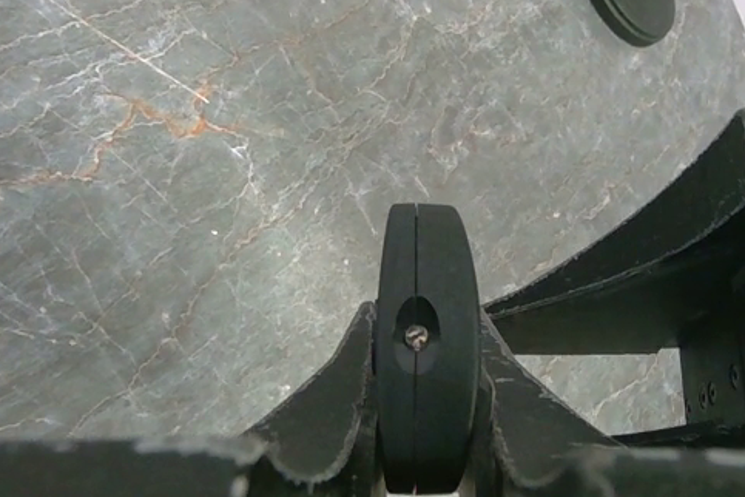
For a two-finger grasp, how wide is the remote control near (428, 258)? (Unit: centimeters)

about 1.3 centimetres

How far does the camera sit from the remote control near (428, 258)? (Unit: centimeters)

about 8.7 centimetres

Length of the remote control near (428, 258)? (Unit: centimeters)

about 3.9 centimetres

